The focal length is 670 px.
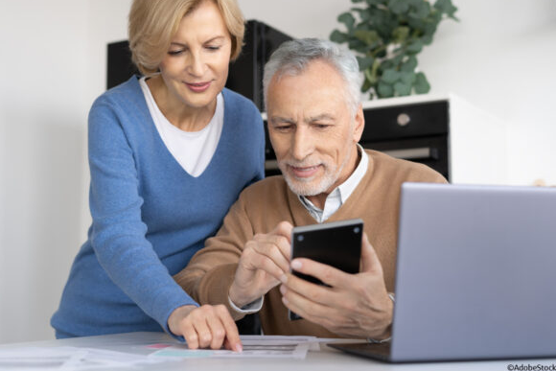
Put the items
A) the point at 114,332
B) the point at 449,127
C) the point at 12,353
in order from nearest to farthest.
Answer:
the point at 12,353 < the point at 114,332 < the point at 449,127

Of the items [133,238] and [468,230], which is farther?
[133,238]

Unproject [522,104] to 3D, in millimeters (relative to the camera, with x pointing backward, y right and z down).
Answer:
(-2678, 975, -321)

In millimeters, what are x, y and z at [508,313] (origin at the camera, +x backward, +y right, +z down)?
(-855, 293, 163)

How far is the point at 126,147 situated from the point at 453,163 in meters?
1.33

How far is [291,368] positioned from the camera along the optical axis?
2.78 feet

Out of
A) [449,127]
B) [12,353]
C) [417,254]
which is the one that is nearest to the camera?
[417,254]

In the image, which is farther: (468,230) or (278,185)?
(278,185)

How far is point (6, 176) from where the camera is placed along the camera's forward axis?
310 cm

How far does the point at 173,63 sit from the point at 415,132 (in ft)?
4.02

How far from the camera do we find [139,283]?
114 cm

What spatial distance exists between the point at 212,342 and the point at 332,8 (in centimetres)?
230

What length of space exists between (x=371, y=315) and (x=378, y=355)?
15 centimetres

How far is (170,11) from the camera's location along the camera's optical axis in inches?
51.8

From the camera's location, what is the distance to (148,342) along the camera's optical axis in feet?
3.81

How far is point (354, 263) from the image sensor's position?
99cm

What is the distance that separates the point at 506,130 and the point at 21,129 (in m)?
2.19

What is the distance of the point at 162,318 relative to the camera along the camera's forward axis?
3.58 feet

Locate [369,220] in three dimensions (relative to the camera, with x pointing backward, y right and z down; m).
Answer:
(-1.40, 0.19, 0.07)

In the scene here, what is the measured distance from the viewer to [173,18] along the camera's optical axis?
4.33 ft

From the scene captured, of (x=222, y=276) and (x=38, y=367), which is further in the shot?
(x=222, y=276)

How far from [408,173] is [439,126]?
96cm

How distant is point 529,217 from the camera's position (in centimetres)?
83
